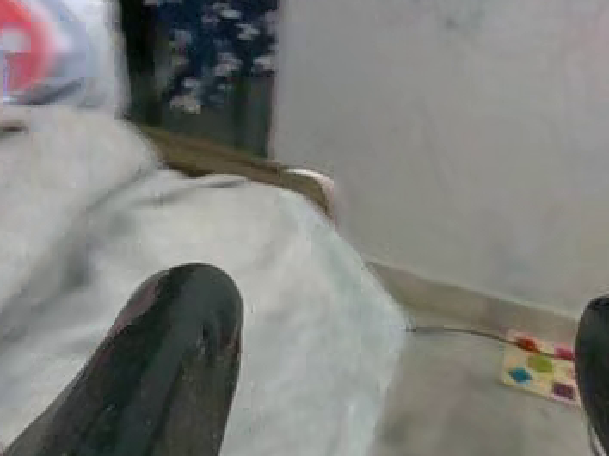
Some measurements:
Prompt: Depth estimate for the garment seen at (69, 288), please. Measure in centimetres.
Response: 22.2cm

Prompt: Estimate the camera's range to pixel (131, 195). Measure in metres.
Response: 0.260m

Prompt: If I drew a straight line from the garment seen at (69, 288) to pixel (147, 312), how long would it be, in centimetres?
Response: 14.7cm

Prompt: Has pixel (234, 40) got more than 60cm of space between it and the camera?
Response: yes

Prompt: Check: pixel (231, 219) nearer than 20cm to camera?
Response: no

